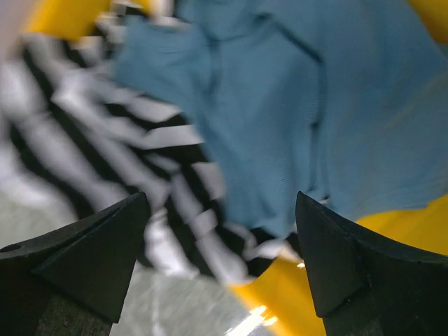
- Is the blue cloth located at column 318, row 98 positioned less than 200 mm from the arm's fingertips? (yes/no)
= yes
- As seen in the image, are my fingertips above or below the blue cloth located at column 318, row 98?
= below
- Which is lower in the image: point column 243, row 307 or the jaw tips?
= point column 243, row 307
